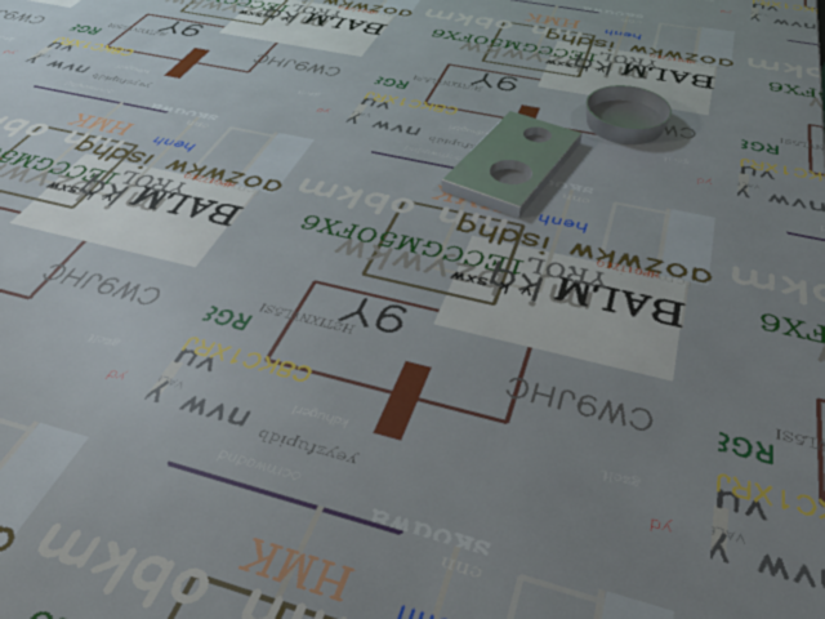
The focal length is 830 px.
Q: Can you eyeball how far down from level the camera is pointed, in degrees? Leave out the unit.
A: 44
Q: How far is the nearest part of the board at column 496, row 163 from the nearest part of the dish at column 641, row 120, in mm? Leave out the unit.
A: 15
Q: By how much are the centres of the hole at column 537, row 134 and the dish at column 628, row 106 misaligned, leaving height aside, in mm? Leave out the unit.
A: 71
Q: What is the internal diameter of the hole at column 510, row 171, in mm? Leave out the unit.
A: 27
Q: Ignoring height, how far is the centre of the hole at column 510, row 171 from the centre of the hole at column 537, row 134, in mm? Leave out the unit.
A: 48
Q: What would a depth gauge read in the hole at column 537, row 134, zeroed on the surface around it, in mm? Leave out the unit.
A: 6
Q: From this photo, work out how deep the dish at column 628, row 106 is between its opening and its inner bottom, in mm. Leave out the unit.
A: 10
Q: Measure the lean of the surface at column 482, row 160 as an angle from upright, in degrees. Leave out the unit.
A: 90
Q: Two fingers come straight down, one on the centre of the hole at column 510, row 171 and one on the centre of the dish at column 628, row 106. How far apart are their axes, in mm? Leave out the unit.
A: 112
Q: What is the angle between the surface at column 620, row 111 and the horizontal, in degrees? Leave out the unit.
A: 0
